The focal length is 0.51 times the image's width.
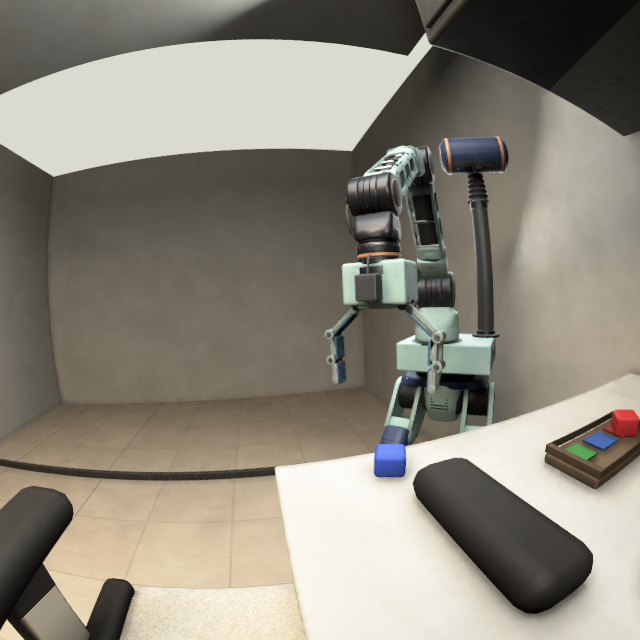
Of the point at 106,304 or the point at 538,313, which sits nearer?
the point at 538,313

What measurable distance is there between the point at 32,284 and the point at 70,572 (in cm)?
302.4

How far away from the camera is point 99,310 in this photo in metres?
3.010

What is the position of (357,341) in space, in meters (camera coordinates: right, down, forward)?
(0.415, 0.238, 3.598)

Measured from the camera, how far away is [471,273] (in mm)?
1652

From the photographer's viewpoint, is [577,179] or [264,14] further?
[264,14]

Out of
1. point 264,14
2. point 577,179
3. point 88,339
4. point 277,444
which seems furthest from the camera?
point 88,339

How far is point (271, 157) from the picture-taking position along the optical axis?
128.55 inches

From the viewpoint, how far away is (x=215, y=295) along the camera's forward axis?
326.4 cm

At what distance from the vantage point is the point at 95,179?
9.429ft

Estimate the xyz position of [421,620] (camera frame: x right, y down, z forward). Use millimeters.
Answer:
(91, 269, 195)

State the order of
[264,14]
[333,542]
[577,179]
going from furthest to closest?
[264,14], [577,179], [333,542]

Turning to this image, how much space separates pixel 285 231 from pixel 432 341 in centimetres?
313.5

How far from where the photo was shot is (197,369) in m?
3.276

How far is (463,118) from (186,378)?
3353mm

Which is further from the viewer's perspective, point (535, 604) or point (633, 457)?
point (633, 457)

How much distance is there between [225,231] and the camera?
3.235 meters

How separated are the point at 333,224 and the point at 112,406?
10.362 ft

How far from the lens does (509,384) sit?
4.548 feet

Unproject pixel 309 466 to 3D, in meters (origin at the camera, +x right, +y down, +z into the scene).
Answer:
(-0.018, 0.248, 0.517)

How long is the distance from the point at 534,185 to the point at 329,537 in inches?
57.26

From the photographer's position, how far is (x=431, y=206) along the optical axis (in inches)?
29.34

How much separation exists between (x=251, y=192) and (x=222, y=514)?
2996 millimetres
